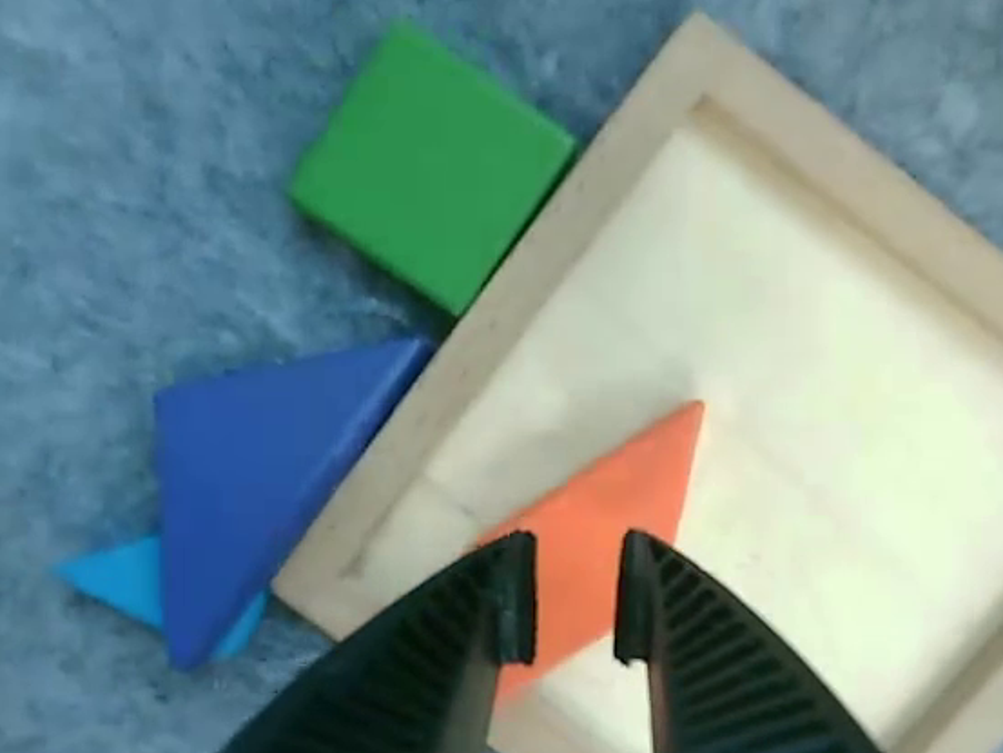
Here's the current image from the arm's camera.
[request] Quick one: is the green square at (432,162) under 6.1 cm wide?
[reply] yes
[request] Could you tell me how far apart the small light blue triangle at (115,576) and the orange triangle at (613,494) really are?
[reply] about 8.7 cm
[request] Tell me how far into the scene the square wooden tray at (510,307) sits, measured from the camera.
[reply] about 13.6 cm
